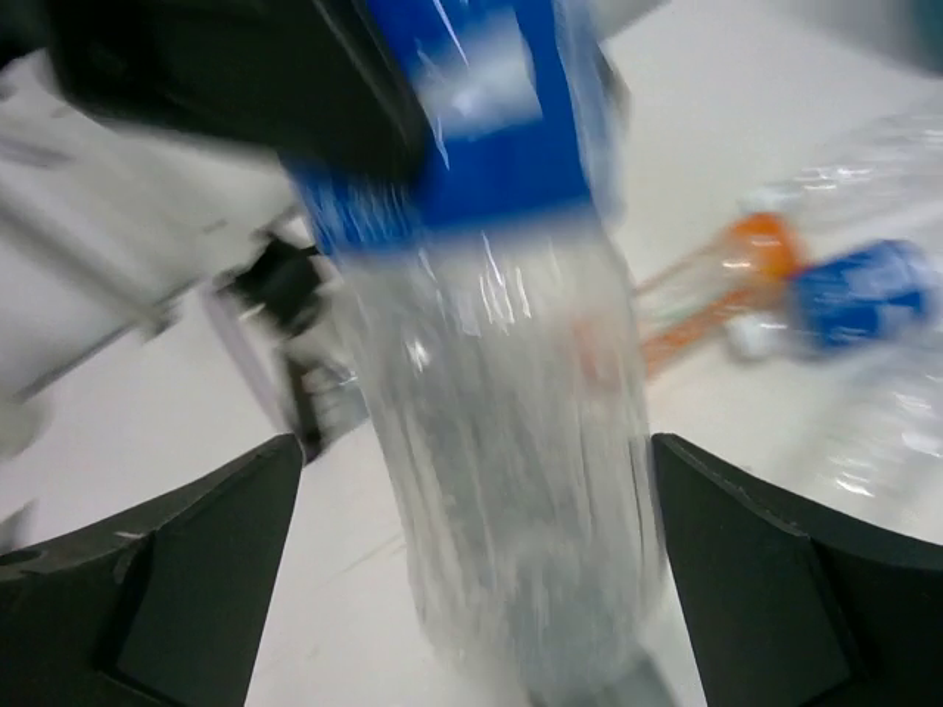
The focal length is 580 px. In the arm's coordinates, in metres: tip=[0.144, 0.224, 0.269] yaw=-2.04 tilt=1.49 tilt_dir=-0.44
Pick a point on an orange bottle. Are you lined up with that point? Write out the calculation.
Orange bottle: pixel (707, 287)
Where the gripper would land if it went straight down: (664, 643)
Gap right in the image: about 0.086 m
Gap up in the image: about 0.221 m
Image right, in the arm's axes = (cos(yaw), sin(yaw)) = (cos(-2.04), sin(-2.04)) = (-0.452, -0.892)
Image up, in the arm's axes = (-sin(yaw), cos(yaw)) = (0.892, -0.452)
Move = gap right * image right + gap up * image up = 0.086 * (-0.452, -0.892) + 0.221 * (0.892, -0.452) = (0.158, -0.177) m
New position = tip + move = (0.144, 0.224) + (0.158, -0.177) = (0.302, 0.047) m
Length of the move = sqrt(0.158^2 + (-0.177)^2) = 0.237 m
Lined up (within 0.02 m)? 0.237 >= 0.02, so no
